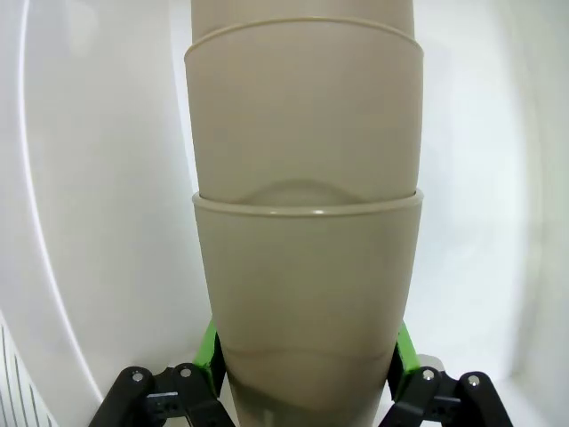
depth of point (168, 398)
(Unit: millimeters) Depth: 90 millimeters.
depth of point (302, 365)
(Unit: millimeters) Depth: 91 millimeters.
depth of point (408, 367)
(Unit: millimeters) Depth: 101 millimeters.
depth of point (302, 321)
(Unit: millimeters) Depth: 86 millimeters.
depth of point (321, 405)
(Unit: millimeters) Depth: 98 millimeters.
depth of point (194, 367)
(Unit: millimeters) Depth: 101 millimeters.
